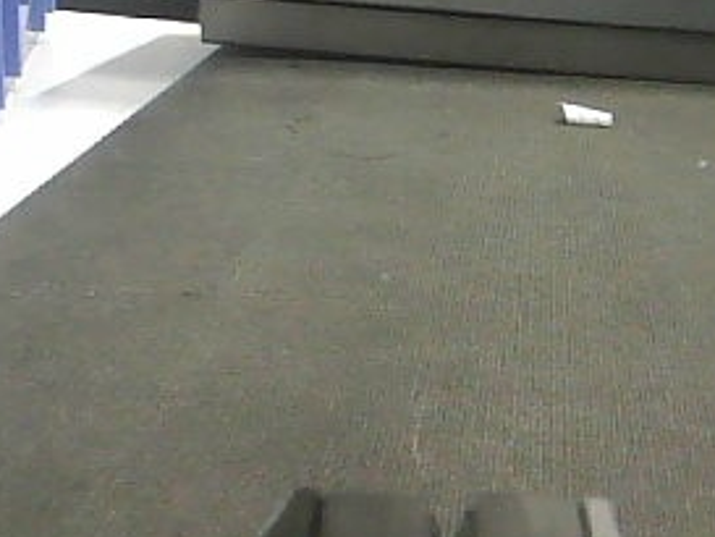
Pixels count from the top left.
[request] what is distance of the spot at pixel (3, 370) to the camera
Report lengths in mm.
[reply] Estimated at 494mm.
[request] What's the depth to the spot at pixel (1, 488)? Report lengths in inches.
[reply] It's about 16.2in away.
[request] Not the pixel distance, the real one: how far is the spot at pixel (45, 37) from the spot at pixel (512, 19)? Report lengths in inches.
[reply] Best guess: 18.5in.
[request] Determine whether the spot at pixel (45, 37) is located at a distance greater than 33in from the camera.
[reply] Yes
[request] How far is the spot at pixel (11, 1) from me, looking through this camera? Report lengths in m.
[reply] The depth is 0.989m.
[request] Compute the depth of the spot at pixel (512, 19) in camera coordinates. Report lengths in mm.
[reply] Its depth is about 1010mm.
